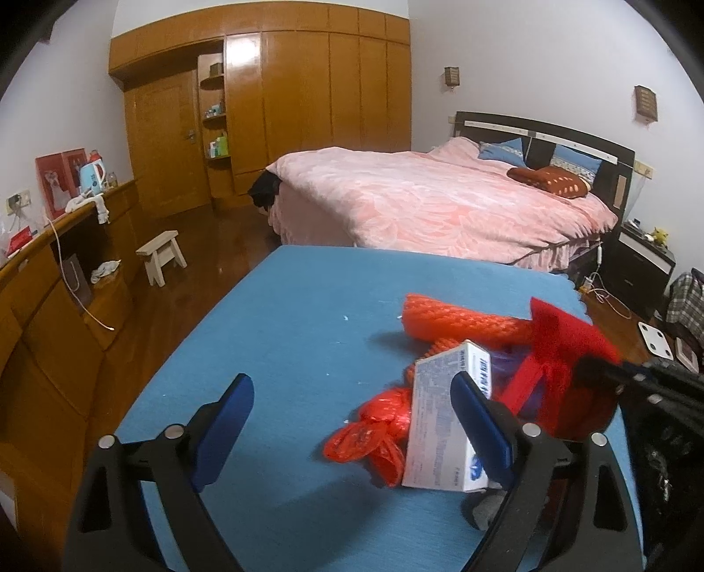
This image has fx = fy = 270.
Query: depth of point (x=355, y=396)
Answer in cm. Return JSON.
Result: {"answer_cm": 24.8}
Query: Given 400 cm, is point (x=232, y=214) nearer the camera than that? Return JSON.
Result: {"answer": true}
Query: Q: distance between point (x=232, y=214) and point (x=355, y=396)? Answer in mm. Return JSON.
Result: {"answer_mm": 2700}
